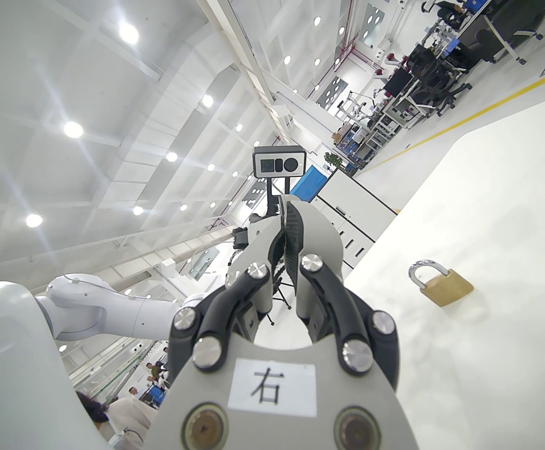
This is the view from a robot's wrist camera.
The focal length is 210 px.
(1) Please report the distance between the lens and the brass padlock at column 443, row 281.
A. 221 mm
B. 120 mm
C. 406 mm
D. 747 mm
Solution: A
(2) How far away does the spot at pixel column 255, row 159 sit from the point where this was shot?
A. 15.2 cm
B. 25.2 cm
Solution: B
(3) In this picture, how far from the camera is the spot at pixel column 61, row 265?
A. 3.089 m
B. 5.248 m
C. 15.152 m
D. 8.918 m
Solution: A
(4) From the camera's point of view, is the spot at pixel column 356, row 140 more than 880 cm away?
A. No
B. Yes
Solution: A
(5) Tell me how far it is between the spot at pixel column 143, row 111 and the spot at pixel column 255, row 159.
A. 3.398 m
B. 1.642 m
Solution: A
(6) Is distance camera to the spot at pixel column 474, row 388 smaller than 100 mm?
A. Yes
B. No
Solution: B
